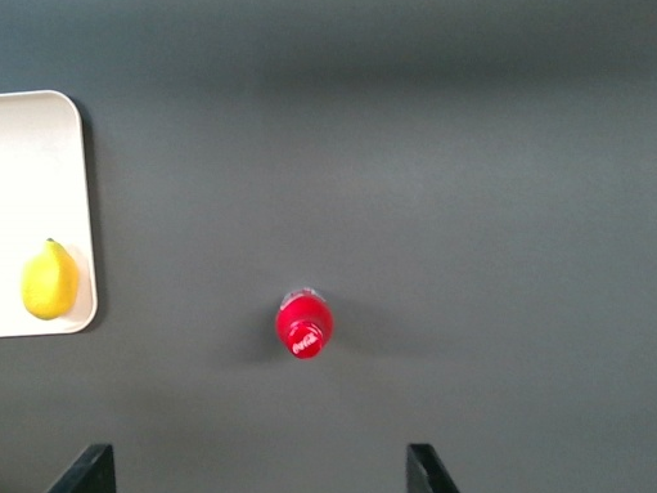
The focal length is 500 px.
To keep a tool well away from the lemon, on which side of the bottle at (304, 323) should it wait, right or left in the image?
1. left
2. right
2.
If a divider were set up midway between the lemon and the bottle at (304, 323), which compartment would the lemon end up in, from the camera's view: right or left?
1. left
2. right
1.
